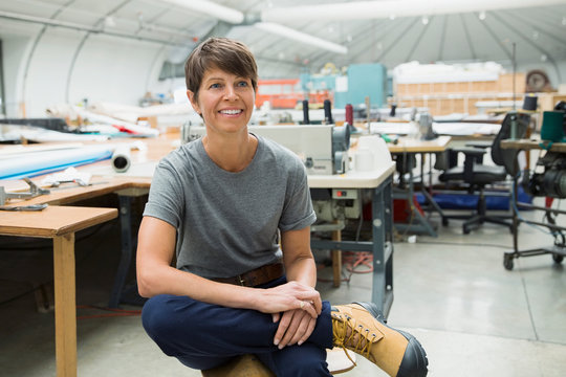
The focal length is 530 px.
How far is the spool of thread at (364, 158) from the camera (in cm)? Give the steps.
Edge pixels: (363, 149), (363, 171)
Physical span ≈ 11.0 cm
Span in pixels = 171 − 149 = 22 px
Distance = focal length × physical span / span in pixels = 530 × 11.0 / 22 = 265.0 cm
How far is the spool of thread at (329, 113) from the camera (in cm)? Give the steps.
Edge pixels: (326, 99), (329, 124)
Physical span ≈ 14.7 cm
Span in pixels = √((329 − 326)² + (124 − 99)²) = 25 px
Distance = focal length × physical span / span in pixels = 530 × 14.7 / 25 = 311.6 cm
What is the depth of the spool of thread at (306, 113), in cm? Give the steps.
Edge pixels: (305, 99), (306, 124)
Physical span ≈ 16.0 cm
Span in pixels = √((306 − 305)² + (124 − 99)²) = 25 px
Distance = focal length × physical span / span in pixels = 530 × 16.0 / 25 = 339.2 cm
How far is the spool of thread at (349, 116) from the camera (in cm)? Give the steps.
Edge pixels: (349, 103), (349, 125)
Physical span ≈ 13.5 cm
Span in pixels = 125 − 103 = 22 px
Distance = focal length × physical span / span in pixels = 530 × 13.5 / 22 = 325.2 cm
